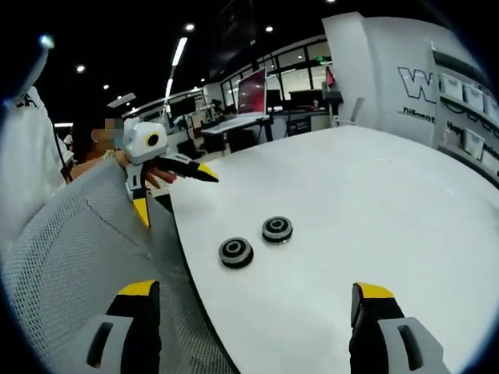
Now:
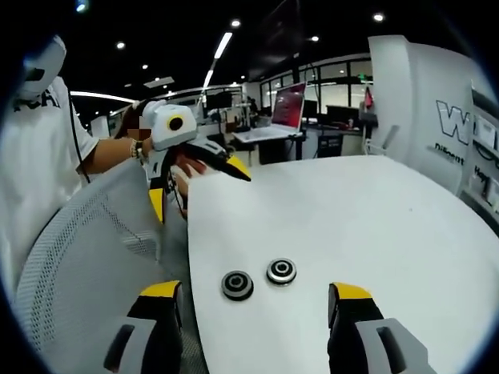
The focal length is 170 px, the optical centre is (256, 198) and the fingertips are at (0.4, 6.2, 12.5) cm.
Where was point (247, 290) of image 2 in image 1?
[246, 255]
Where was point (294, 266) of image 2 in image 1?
[289, 222]
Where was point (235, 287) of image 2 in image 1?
[233, 253]
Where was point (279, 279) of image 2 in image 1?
[275, 235]
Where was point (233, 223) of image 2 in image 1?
[219, 202]
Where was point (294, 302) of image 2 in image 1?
[295, 259]
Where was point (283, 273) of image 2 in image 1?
[278, 229]
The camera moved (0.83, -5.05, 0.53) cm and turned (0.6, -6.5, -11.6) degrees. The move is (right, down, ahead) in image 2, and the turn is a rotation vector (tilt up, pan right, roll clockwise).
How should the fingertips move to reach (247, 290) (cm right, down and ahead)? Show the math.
Same point in image 1: (246, 255)
Lens distortion: too large to triangulate
Estimated depth ≈ 19.6 cm
Right of the camera ≈ -1.1 cm
Down from the camera ≈ 11.9 cm
From the fingertips = (right, down, depth) − fingertips = (-1.1, 11.9, 19.6) − (0.4, 6.2, 12.5) = (-1.5, 5.7, 7.1) cm
If I closed now, would that point be between the fingertips? no
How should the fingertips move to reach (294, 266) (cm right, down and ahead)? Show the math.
Same point in image 1: (289, 222)
Lens distortion: too large to triangulate
Estimated depth ≈ 22.1 cm
Right of the camera ≈ 5.3 cm
Down from the camera ≈ 9.5 cm
From the fingertips = (right, down, depth) − fingertips = (5.3, 9.5, 22.1) − (0.4, 6.2, 12.5) = (4.9, 3.3, 9.6) cm
If I closed now, would that point be between the fingertips? no
